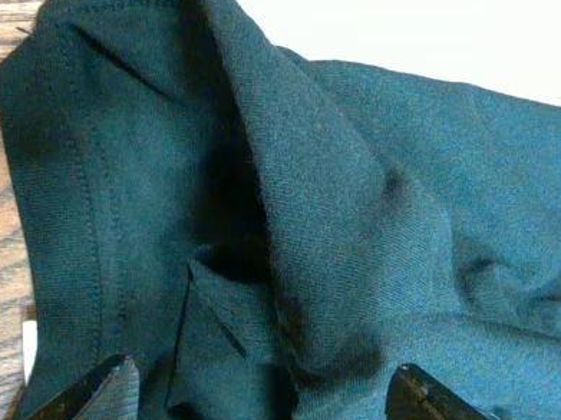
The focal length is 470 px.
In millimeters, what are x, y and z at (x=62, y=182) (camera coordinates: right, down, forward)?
(-64, -8, 134)

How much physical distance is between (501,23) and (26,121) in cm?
16.4

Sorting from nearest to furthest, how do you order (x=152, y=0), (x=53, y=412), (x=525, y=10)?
(x=53, y=412), (x=152, y=0), (x=525, y=10)

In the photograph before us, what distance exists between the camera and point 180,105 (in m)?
0.137

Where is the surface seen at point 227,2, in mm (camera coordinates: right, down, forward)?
(-13, -51, 115)

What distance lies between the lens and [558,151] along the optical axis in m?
0.186

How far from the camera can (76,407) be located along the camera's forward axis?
0.068m

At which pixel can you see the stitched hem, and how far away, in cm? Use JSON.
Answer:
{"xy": [82, 151], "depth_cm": 13.3}

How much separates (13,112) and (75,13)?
0.034m

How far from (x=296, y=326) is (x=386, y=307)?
29mm

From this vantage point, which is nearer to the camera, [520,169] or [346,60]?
[346,60]

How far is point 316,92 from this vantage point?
0.133 meters

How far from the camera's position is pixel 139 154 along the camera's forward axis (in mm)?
140

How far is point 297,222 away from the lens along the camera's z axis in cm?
12.4

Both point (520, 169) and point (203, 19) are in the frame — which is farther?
point (520, 169)

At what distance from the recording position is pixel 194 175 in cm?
14.6

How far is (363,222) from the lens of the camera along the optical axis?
0.140 m

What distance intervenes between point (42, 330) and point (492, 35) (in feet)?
0.610
